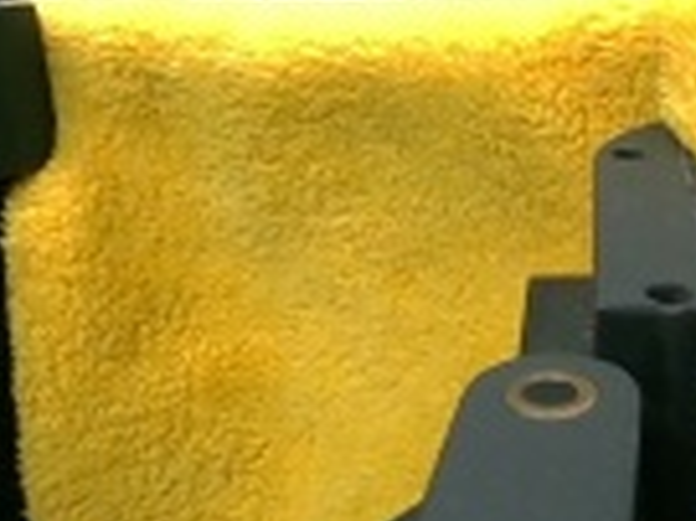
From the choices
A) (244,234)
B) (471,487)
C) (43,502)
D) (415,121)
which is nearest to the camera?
(471,487)

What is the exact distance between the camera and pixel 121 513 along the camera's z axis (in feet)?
0.570

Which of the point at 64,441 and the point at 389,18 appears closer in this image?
the point at 389,18

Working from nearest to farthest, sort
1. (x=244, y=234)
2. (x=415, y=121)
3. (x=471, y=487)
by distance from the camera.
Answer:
1. (x=471, y=487)
2. (x=415, y=121)
3. (x=244, y=234)

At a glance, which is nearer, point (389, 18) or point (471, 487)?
point (471, 487)

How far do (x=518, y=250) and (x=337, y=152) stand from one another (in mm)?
28

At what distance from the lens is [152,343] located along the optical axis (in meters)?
0.168

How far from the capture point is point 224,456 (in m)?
0.164

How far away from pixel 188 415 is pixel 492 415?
10.7cm

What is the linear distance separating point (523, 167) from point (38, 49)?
0.079m

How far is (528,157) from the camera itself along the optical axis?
0.122m

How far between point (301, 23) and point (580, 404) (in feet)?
0.305

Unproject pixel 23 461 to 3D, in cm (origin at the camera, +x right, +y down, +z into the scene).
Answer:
(-4.4, 2.8, 18.1)

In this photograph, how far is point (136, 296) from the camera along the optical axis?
169mm

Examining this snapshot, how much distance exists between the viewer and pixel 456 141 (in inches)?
5.09

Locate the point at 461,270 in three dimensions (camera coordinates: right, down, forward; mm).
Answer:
(14, 1, 133)

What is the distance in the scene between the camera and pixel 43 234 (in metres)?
0.171

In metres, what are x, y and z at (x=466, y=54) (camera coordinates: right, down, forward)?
(0.013, -0.023, 0.127)

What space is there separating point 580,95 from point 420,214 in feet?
0.093

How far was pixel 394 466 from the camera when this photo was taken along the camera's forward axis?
14.6 cm

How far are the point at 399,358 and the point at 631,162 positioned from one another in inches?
2.15

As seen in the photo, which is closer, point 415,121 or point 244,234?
point 415,121

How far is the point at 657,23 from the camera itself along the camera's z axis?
102 mm
